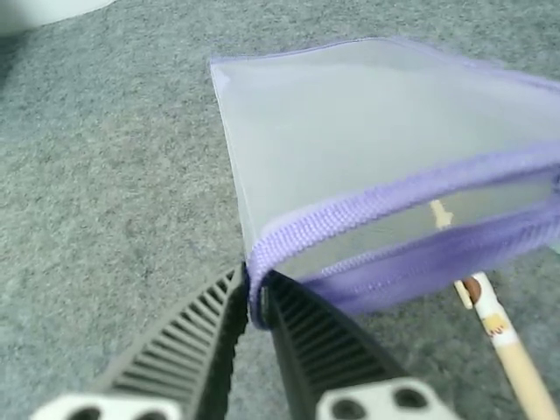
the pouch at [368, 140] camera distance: 0.230 meters
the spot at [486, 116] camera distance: 0.230 meters
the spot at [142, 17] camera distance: 0.371 meters
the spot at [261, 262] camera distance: 0.114 meters
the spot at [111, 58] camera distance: 0.345 meters
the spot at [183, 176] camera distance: 0.260 meters
